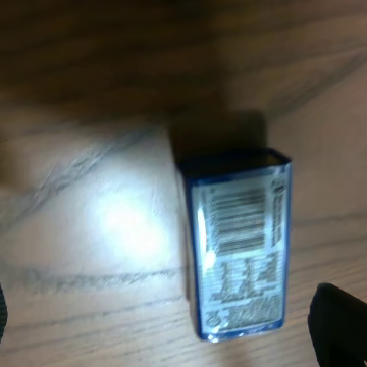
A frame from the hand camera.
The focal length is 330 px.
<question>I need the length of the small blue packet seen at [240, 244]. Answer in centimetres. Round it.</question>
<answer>8 centimetres</answer>
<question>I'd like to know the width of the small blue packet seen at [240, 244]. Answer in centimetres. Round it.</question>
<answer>4 centimetres</answer>
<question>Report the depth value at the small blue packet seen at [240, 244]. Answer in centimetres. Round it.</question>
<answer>12 centimetres</answer>
